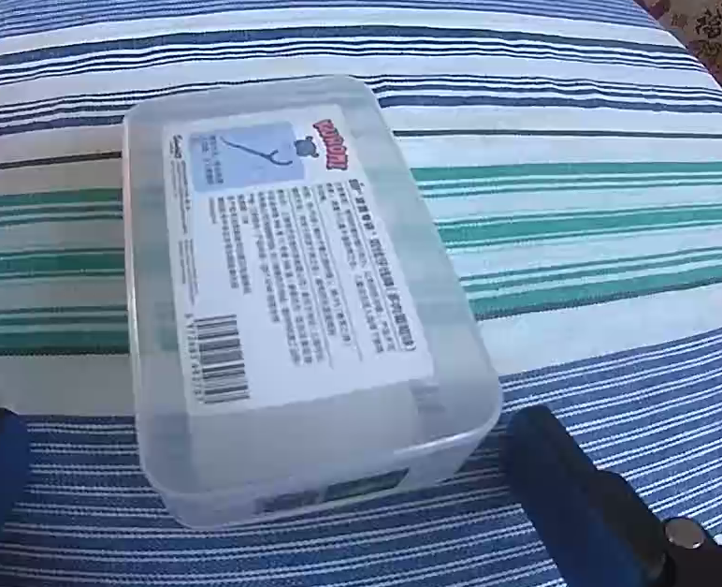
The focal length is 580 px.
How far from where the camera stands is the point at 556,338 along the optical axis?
0.13 m

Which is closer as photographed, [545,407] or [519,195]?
[545,407]

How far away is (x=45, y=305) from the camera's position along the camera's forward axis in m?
0.12

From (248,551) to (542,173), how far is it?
0.417 ft

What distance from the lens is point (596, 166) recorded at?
0.560ft

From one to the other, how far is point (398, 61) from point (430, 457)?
13.0 cm

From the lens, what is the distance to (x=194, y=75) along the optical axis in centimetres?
16.3

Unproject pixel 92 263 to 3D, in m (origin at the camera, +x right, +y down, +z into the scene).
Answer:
(-0.063, -0.006, 0.125)

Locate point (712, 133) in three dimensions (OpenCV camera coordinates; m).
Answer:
(0.149, -0.061, 0.204)

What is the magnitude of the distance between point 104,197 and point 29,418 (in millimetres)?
60

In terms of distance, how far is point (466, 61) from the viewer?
0.19 meters

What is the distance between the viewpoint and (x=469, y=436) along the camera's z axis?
0.10 m

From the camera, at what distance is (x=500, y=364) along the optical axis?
0.13 metres

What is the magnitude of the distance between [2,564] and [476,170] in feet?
0.49

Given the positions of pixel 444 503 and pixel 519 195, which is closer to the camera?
pixel 444 503

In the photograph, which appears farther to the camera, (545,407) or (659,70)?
(659,70)

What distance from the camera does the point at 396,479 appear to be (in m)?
0.10

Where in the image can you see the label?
(301, 252)
